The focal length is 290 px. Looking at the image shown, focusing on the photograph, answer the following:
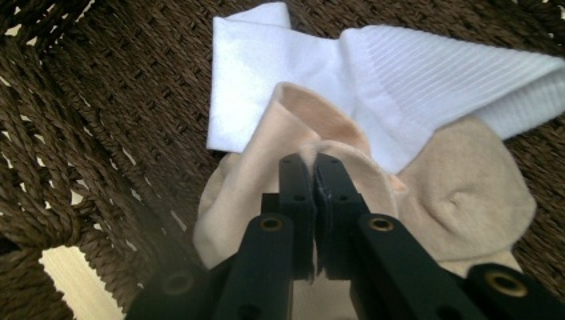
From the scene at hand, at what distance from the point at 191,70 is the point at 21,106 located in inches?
3.47

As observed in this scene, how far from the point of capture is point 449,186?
0.132 metres

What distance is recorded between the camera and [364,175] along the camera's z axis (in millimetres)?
116

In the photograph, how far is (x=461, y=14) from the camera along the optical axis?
171 mm

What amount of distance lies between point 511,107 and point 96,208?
0.677 ft

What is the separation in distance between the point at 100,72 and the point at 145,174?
0.257 feet

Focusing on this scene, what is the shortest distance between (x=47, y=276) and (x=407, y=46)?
0.180 m

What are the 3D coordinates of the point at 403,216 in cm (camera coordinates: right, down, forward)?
(5.9, 2.8, 14.0)

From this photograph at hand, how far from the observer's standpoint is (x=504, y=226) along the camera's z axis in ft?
0.417

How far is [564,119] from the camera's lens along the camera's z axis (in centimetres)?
15.6

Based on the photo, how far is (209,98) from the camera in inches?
7.23

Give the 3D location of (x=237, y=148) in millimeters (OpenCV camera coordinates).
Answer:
(-25, -6, 163)

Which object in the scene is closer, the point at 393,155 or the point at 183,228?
the point at 393,155

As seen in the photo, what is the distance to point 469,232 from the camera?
0.128 metres

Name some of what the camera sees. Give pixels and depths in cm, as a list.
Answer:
- beige sock (459, 200): 13.0 cm
- white sock (401, 74): 15.1 cm

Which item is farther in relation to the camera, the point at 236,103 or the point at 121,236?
the point at 236,103

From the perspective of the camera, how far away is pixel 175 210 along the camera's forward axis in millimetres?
176

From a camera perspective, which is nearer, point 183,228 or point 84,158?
point 84,158
